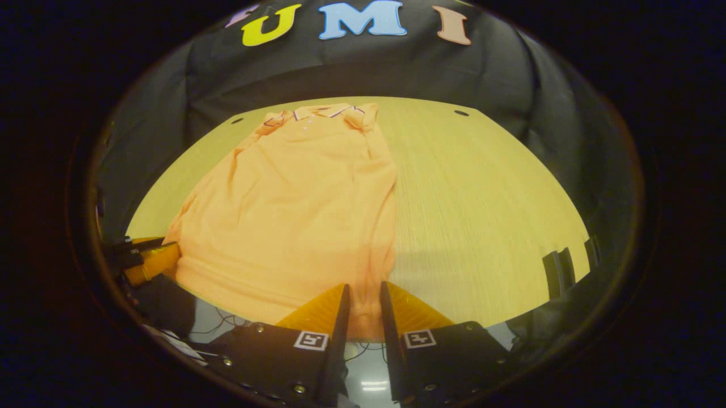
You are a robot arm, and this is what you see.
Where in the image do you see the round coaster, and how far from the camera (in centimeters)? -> not in view
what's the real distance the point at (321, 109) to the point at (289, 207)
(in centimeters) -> 40.5 centimeters
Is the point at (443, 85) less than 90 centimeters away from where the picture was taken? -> yes
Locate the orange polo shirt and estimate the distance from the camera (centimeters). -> (300, 198), 22.0 centimeters
